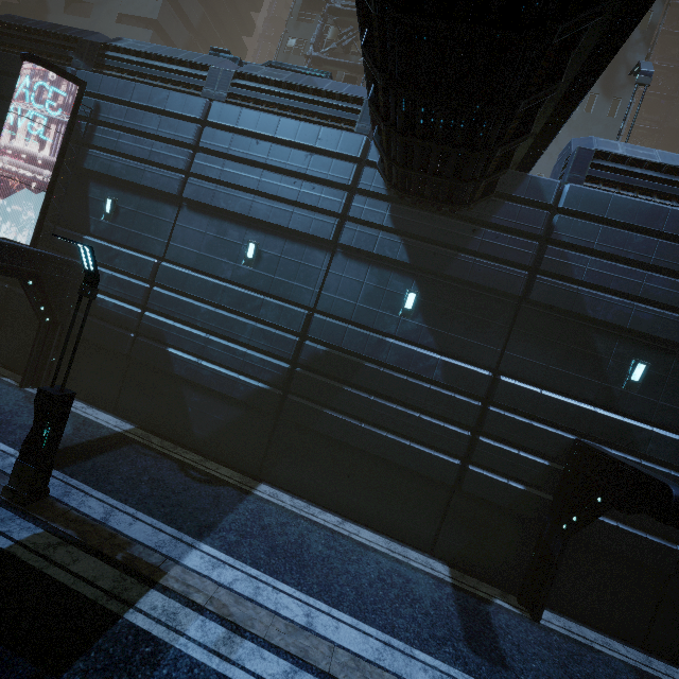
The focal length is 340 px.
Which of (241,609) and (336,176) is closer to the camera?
(241,609)

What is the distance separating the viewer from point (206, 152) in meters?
12.1

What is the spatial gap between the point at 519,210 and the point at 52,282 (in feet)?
50.7

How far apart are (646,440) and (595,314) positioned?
3.71 m

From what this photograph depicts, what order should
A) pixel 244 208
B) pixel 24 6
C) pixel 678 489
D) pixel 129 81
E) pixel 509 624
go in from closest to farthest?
pixel 678 489 < pixel 509 624 < pixel 244 208 < pixel 129 81 < pixel 24 6

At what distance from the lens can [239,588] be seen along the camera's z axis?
23.0ft

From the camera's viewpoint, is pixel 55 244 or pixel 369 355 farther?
pixel 55 244

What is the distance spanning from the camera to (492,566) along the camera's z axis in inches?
399

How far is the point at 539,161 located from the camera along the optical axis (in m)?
23.4

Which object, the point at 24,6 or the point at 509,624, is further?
the point at 24,6

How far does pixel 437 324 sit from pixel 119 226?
1213 centimetres

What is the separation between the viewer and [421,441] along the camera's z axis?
1042 centimetres

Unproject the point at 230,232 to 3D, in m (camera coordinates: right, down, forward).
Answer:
(-3.83, -3.75, 11.95)

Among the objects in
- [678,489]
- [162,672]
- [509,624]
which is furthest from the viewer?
[509,624]

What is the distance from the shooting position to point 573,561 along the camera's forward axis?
32.0 ft

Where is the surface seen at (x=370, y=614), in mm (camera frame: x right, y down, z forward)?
(686, 6031, 7438)

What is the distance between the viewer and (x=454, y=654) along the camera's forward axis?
7.16 m

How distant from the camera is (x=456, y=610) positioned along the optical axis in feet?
27.8

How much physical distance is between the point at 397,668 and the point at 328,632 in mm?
1413

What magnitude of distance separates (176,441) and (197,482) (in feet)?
8.62

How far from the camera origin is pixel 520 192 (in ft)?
33.2

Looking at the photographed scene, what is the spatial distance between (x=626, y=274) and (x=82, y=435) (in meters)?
16.8

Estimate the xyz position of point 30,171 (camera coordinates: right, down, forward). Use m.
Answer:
(-12.33, -6.71, 13.54)
